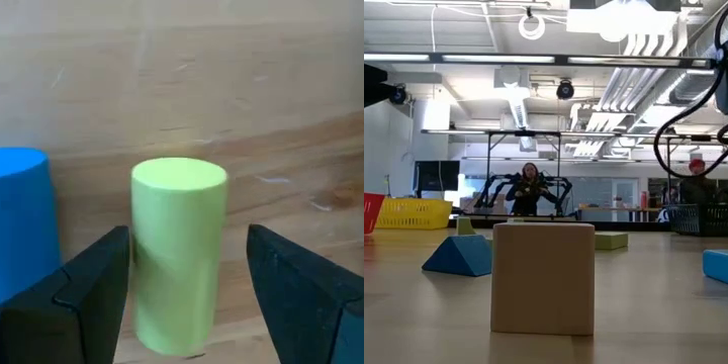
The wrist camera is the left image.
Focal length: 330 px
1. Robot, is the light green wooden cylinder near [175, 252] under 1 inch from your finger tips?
yes
